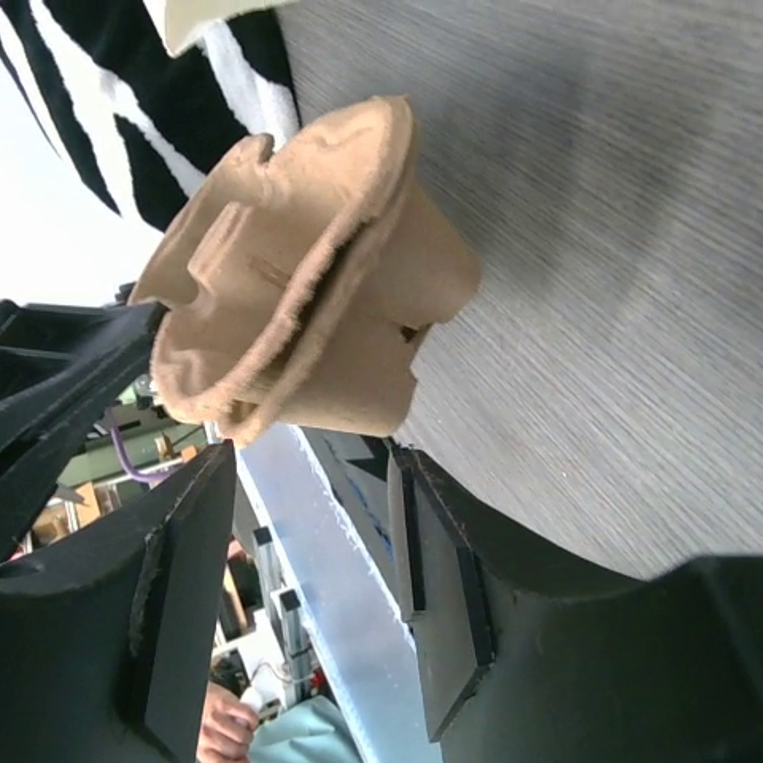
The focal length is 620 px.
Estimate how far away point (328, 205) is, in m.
0.194
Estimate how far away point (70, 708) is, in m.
0.061
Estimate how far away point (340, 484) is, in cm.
51.6
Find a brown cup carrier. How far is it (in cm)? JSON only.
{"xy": [310, 266], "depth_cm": 14.4}
